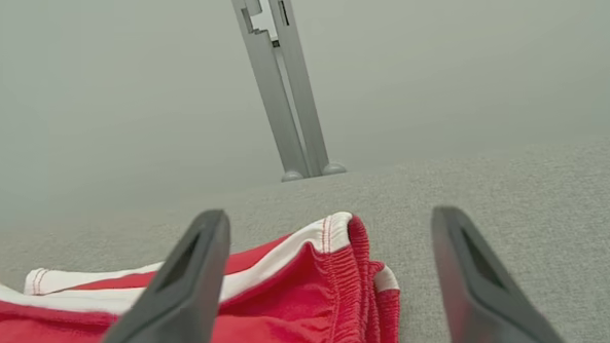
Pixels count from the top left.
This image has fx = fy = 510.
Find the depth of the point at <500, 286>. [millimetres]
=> 88 mm.
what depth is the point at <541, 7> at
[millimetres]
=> 668 mm.
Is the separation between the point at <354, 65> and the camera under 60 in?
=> Yes.
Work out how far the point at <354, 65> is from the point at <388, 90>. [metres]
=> 0.063 m.
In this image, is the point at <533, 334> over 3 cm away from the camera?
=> Yes.
